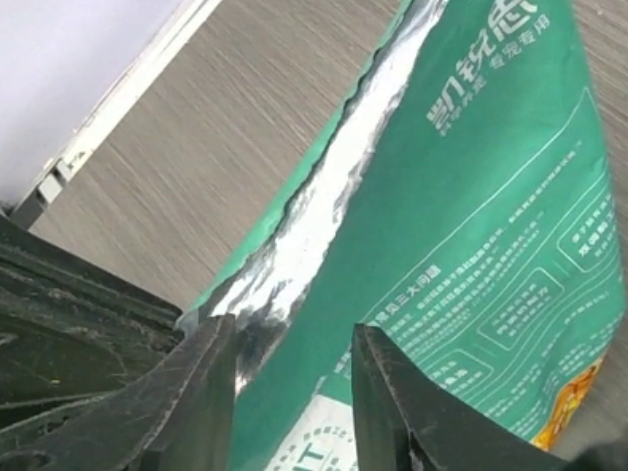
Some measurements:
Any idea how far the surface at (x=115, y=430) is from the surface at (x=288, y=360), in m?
0.088
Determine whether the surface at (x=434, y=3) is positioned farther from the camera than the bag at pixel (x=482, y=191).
No.
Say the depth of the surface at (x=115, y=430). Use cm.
8.4
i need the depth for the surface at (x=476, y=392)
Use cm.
24.1
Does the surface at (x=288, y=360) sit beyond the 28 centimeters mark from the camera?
No.
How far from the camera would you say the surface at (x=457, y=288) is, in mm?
202
